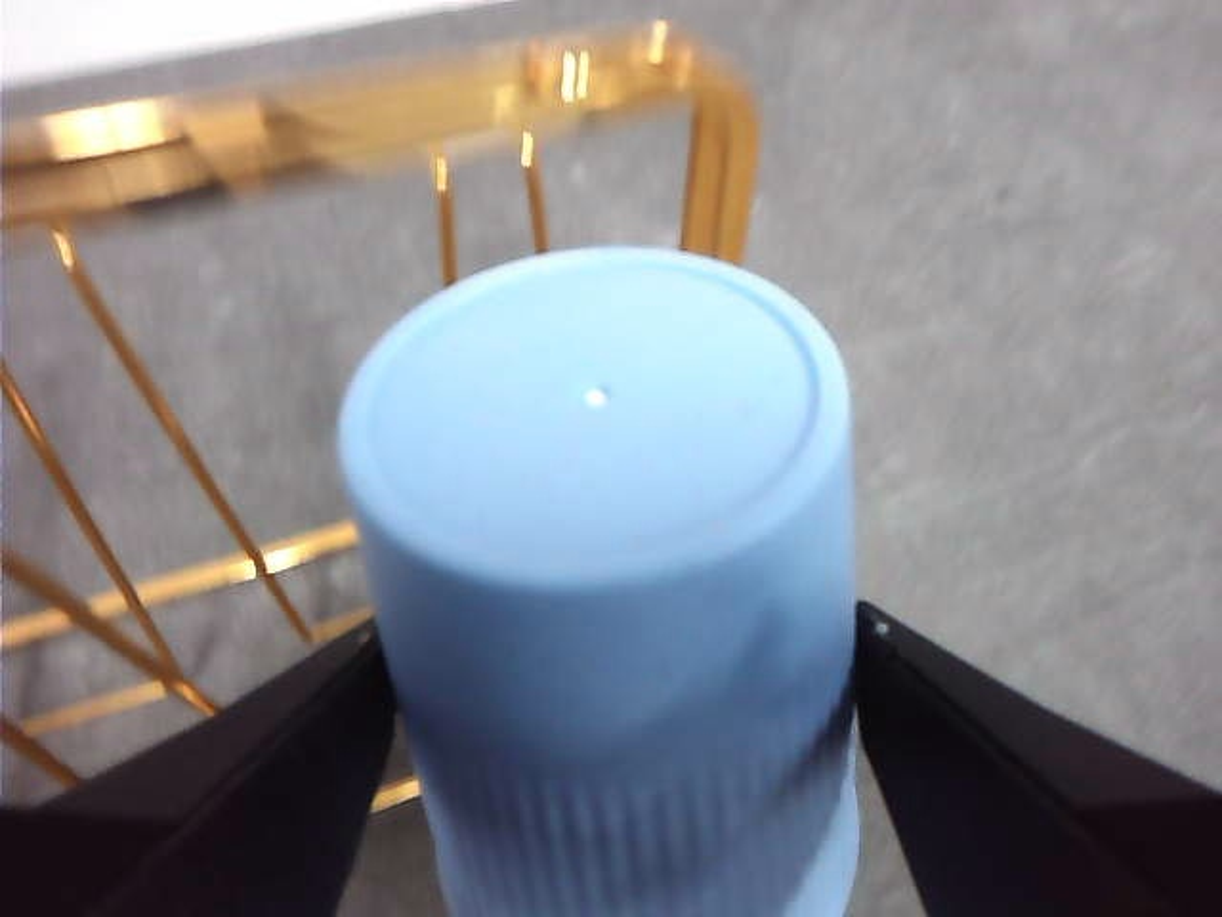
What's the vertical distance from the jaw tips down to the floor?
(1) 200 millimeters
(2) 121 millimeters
(2) 121 millimeters
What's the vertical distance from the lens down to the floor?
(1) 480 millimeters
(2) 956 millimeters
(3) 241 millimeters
(3) 241 millimeters
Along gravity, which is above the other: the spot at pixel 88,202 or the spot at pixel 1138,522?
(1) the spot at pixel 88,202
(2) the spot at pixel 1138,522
(1) the spot at pixel 88,202
